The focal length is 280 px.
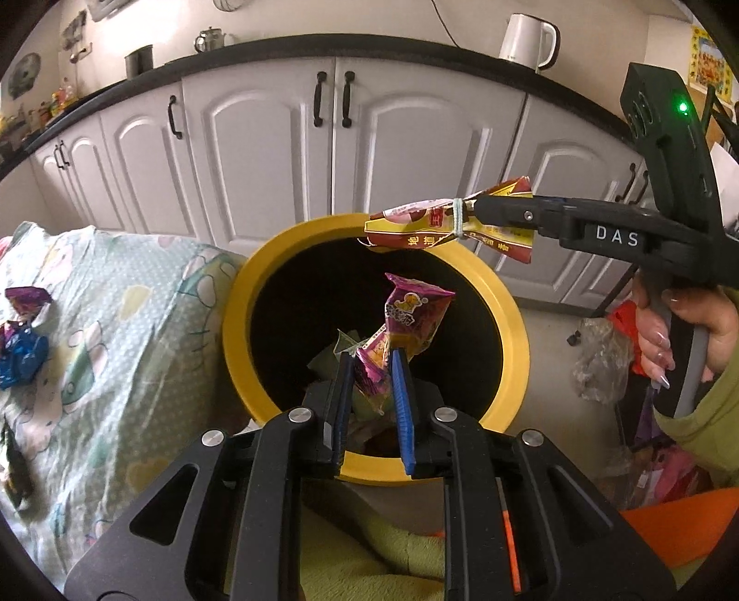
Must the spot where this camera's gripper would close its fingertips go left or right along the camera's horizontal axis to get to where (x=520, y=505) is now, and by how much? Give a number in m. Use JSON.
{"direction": "right", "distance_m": 0.038}

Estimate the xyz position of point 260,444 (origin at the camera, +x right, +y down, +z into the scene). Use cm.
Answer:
(-2.9, 4.0, 6.4)

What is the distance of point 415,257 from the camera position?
0.330m

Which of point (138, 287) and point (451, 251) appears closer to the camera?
point (138, 287)

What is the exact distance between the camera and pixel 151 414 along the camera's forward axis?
11.6 cm

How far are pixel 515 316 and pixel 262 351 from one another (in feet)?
0.780

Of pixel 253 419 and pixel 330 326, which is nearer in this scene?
pixel 253 419

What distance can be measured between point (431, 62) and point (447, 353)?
20.15 inches

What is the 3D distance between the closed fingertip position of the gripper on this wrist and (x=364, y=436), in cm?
26.1

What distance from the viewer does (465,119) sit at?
1.577 feet

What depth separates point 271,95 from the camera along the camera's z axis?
0.476m

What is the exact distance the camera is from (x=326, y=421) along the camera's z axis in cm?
7.8

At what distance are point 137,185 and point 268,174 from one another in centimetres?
51.5

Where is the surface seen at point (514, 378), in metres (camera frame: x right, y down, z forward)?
(0.124, 0.072, 0.214)

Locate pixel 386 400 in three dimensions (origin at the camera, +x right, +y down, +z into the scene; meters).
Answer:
(0.008, 0.046, 0.119)

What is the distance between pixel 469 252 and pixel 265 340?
23.4 cm

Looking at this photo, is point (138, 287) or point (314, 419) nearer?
point (314, 419)

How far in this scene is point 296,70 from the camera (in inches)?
17.08

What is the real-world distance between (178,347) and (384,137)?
1.825ft

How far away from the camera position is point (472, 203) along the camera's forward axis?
0.551 ft

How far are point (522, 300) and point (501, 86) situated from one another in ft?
2.235

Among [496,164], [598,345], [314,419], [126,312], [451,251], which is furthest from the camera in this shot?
[598,345]

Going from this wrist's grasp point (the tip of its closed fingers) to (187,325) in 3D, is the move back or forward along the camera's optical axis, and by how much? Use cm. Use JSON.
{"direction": "forward", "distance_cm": 3.1}

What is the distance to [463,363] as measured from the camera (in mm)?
318

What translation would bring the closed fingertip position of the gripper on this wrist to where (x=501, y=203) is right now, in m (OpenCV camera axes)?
(0.077, -0.087, 0.016)

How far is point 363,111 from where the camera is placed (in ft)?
1.632

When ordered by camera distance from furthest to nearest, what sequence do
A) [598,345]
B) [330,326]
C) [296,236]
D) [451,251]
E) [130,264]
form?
[598,345] → [330,326] → [451,251] → [296,236] → [130,264]
